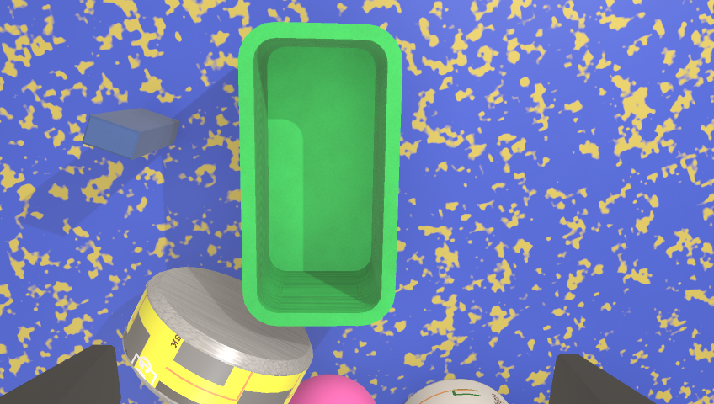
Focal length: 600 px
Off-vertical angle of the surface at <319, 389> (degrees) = 13 deg
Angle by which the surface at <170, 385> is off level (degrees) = 18 deg
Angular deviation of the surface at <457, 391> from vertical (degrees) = 0 deg
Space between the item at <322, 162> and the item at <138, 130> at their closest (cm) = 3.9 centimeters
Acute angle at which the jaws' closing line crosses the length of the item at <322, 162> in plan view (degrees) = 89 deg
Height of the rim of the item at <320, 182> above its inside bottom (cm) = 6.0 centimeters
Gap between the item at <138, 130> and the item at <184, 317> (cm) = 5.7 centimeters
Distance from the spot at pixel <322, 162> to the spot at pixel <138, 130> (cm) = 9.8 centimeters
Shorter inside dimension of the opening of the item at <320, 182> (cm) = 5.4 centimeters
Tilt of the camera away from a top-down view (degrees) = 12 deg
